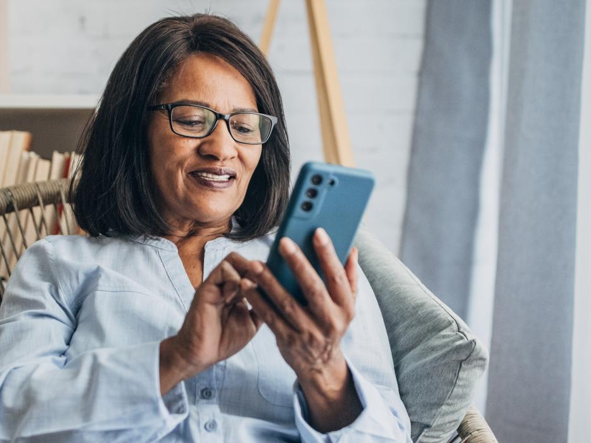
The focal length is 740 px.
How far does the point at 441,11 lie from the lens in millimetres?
1858

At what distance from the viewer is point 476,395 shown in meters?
1.80

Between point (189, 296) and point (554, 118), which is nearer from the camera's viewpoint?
point (189, 296)

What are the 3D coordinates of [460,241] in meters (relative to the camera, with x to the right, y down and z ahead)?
(0.39, 0.05, 1.81)

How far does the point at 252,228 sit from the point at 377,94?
3.30 feet

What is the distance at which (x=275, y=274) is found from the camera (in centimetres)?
67

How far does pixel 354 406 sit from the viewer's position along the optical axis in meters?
0.80

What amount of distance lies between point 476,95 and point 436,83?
0.12 m

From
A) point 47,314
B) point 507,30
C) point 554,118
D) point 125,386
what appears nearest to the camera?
point 125,386

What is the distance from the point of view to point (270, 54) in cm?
189

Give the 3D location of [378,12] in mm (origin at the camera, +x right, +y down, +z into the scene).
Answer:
(211, -536, 1932)

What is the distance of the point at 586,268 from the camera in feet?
3.93

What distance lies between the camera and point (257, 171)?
107cm

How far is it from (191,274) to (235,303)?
0.89ft

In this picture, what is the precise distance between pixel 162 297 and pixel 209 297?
0.25 meters

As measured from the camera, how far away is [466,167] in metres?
1.79

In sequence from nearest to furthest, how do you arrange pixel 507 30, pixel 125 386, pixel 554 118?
pixel 125 386 < pixel 554 118 < pixel 507 30

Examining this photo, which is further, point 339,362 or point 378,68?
point 378,68

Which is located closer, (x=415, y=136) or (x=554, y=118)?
(x=554, y=118)

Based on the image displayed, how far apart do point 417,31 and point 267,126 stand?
109cm

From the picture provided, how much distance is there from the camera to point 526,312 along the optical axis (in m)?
1.35

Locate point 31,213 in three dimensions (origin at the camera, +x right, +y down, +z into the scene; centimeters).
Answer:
(-51, -2, 140)

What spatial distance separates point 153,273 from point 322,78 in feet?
2.32
